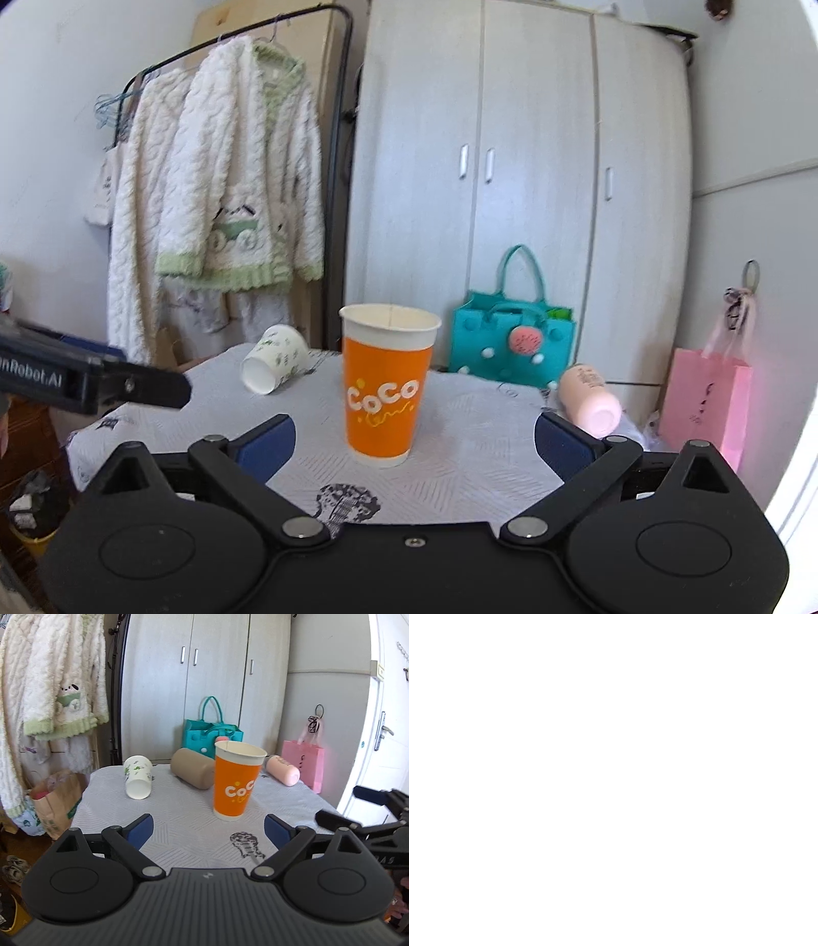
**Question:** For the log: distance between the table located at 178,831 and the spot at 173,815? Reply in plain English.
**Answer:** The 3D distance between the table located at 178,831 and the spot at 173,815 comes to 4.7 centimetres.

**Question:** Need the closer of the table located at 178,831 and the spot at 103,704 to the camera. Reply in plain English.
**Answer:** Looking at the table located at 178,831 and the spot at 103,704, what sits nearer the lens is the table located at 178,831.

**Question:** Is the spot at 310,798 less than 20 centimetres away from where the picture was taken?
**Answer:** Nope

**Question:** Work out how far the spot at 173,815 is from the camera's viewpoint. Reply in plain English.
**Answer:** In camera coordinates, the spot at 173,815 has a depth of 34.8 centimetres.

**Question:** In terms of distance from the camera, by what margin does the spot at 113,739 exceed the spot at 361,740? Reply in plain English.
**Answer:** The extra depth of the spot at 113,739 over the spot at 361,740 is 42.0 centimetres.

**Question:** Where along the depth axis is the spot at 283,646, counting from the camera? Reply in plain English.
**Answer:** The spot at 283,646 lies at roughly 102.6 centimetres from the camera.

